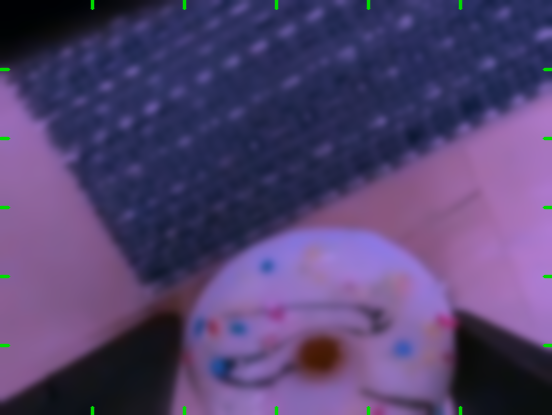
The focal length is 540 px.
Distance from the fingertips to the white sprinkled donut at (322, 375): 1.9 cm.
